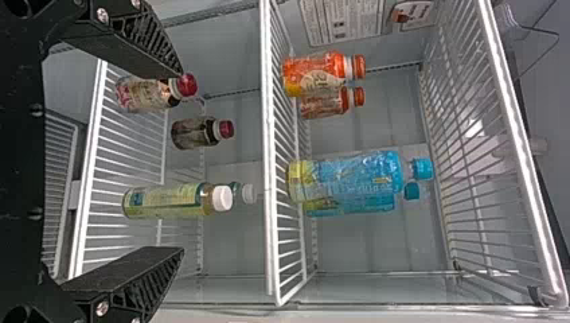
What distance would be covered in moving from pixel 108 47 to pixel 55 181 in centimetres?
96.2

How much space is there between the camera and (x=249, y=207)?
732mm

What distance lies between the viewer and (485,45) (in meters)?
0.350

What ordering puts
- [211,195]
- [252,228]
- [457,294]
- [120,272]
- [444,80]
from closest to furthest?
[120,272] < [457,294] < [211,195] < [444,80] < [252,228]

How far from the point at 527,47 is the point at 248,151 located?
57.7 cm

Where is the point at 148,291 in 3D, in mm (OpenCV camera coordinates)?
(-62, 57, 127)

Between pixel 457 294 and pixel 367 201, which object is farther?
pixel 367 201

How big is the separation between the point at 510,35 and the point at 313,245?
0.501m

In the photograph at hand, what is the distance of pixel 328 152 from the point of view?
2.332 ft

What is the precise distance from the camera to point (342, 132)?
71.6 centimetres

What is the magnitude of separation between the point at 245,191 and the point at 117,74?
31.6 centimetres

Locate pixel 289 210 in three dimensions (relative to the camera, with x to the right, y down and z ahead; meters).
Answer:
(0.000, 0.082, 0.476)

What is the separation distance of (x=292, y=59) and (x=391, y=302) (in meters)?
0.367

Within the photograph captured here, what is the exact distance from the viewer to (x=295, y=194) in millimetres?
431

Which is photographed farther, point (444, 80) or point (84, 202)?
point (444, 80)

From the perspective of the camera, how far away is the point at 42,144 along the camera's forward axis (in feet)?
0.255

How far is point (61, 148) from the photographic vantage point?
870 millimetres

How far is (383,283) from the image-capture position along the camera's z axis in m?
0.491

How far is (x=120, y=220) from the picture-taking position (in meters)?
0.545

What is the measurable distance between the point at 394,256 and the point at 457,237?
0.132 metres

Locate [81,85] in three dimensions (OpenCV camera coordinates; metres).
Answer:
(-0.511, -0.183, 0.711)

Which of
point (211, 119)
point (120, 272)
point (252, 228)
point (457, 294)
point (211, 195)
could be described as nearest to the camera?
point (120, 272)

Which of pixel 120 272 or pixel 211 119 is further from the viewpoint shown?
pixel 211 119
